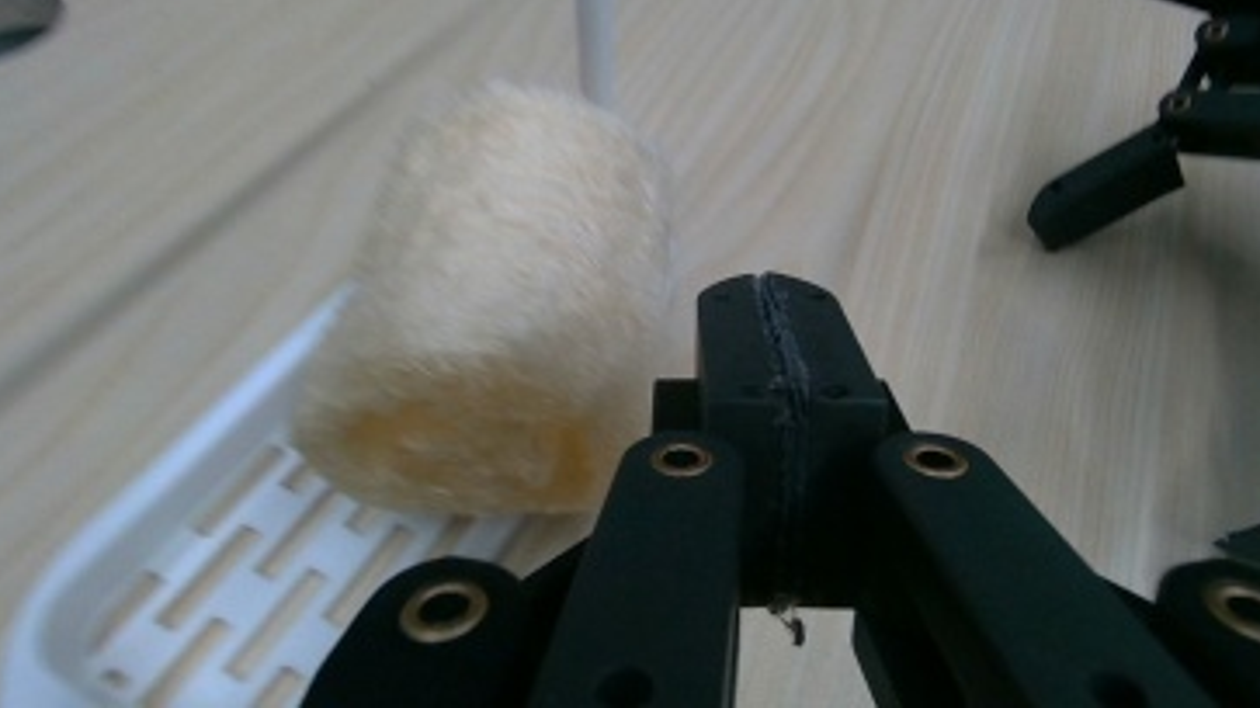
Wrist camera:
Q1. Scanning this image left to right, as in English, would you reach the white slotted tray located at x=196, y=598 after or before the centre?
A1. before

Q2. Between the white slotted tray located at x=196, y=598 and the image centre, which has the larger pixel x-coordinate, the centre or the object?
A2. the centre

